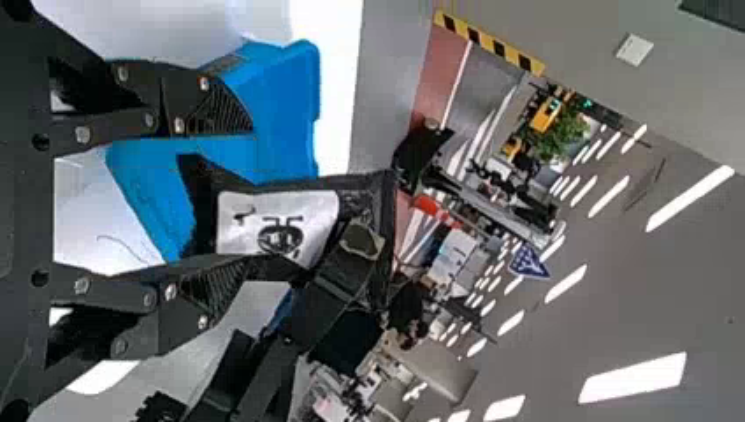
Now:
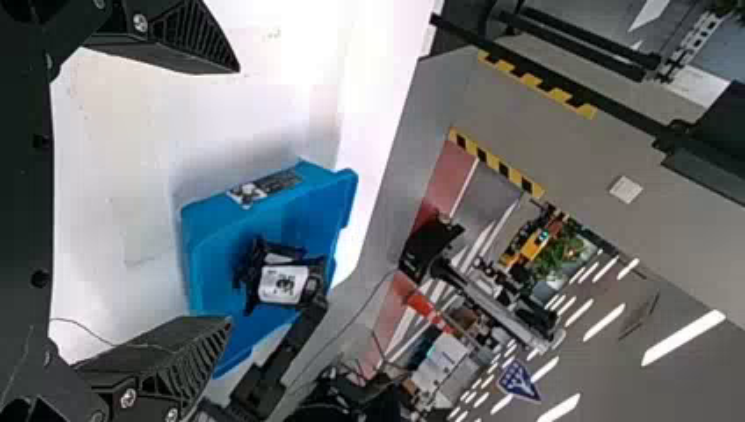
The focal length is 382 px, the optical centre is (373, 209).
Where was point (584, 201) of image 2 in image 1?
[589, 70]
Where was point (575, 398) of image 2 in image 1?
[581, 269]
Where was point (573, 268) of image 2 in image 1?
[576, 148]
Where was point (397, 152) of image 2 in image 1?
[381, 45]
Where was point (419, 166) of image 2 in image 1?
[406, 59]
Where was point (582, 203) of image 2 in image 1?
[587, 72]
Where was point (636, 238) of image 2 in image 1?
[644, 101]
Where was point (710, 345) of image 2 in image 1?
[715, 202]
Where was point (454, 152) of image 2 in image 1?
[443, 39]
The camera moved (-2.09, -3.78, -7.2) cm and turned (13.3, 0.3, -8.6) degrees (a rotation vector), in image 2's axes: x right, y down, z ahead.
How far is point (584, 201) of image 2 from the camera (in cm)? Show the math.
Match in image 1: (589, 70)
Lens distortion: small
With the camera's turn undone = (589, 70) rotated by (-13.3, -0.3, 8.6) degrees = (588, 195)
Shift in y = 195 − 201 = -6 px, too small to triangulate
Depth by eye ≈ 234.3 cm
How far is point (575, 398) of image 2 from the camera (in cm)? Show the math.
Match in image 1: (581, 269)
Lens distortion: small
With the camera's turn undone = (581, 269) rotated by (-13.3, -0.3, 8.6) degrees = (575, 398)
Shift in x = 575 − 575 = 0 px, too small to triangulate
Depth by eye ≈ 517.9 cm
